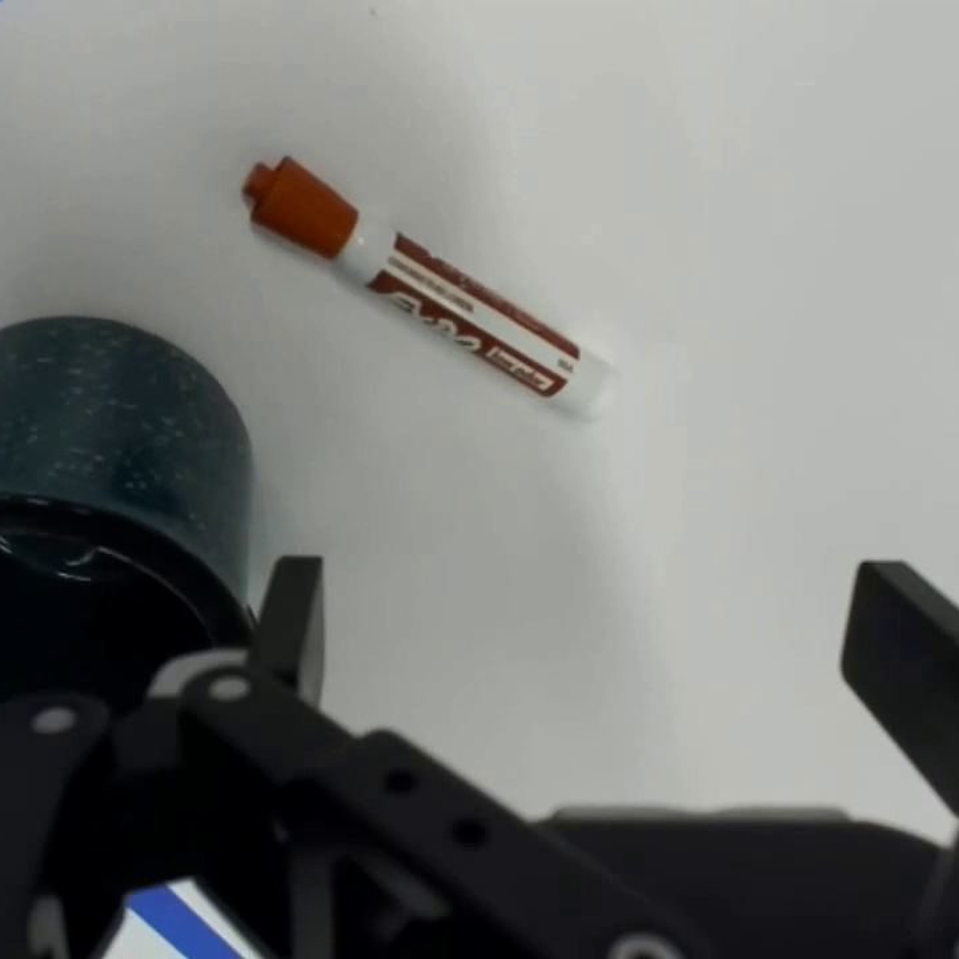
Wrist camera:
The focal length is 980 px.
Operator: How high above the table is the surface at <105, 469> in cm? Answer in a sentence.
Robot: It's 7.4 centimeters up.
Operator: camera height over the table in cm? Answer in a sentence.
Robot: The camera is at 25.5 centimeters.
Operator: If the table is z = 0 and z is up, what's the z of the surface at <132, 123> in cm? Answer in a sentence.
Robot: It's 0.0 centimeters up.
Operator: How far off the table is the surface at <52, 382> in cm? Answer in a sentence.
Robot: It's 4.0 centimeters up.
